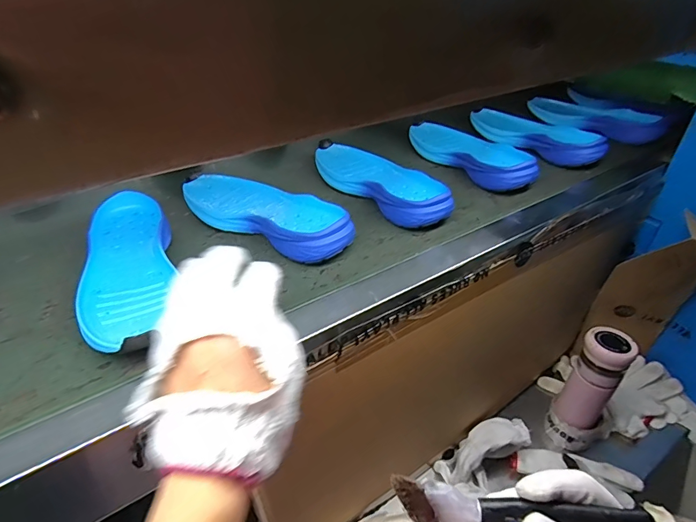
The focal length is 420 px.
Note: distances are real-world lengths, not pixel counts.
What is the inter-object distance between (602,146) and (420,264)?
40.8 centimetres

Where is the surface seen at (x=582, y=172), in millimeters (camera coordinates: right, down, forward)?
(358, -135, 638)

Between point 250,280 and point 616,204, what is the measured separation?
24.07 inches

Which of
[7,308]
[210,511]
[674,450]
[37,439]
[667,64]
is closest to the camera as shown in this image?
[210,511]

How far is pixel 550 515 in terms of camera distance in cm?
24.9

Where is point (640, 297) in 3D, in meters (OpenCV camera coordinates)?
(0.517, 0.064, 0.737)

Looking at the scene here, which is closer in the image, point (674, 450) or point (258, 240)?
point (258, 240)

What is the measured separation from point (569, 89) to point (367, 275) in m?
0.767

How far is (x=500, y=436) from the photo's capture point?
65.9cm

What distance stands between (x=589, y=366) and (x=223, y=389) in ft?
1.946

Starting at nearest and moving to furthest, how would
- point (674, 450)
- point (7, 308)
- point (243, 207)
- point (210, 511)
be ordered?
point (210, 511), point (7, 308), point (243, 207), point (674, 450)

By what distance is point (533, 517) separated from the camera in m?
0.243

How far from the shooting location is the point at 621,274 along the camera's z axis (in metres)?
0.714

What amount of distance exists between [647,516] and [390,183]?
0.455 meters

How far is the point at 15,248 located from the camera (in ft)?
1.601

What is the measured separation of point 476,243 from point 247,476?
0.360m

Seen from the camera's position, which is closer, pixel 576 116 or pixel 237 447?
pixel 237 447

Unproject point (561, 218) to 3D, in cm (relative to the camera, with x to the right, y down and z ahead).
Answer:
(28.1, -5.6, 55.0)

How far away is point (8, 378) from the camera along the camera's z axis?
34.1 cm

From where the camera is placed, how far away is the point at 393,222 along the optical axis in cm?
53.4

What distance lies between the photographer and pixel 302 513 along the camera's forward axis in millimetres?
616

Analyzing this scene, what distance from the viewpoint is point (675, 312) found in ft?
2.421

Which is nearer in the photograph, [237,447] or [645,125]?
[237,447]
